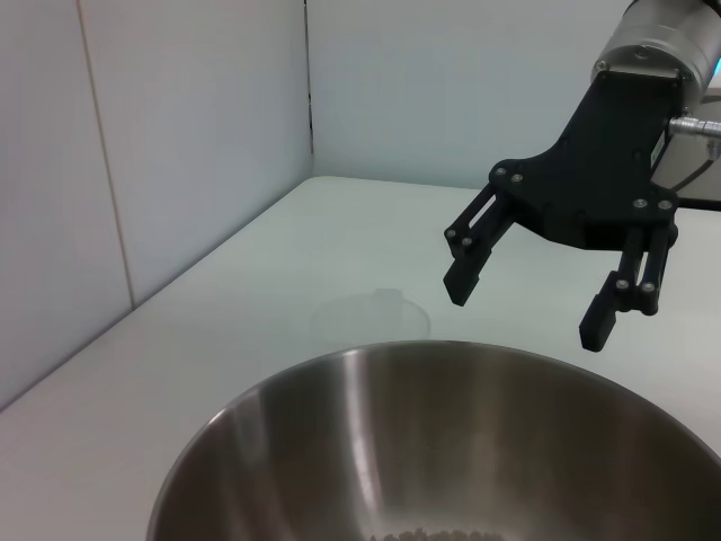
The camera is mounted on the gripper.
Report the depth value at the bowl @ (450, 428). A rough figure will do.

34 cm

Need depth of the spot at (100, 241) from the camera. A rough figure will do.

51 cm

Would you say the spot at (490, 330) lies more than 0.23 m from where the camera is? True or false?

true

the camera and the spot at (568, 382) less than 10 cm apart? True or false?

false

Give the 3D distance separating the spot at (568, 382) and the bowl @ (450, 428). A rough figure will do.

6 cm

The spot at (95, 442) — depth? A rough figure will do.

41 cm

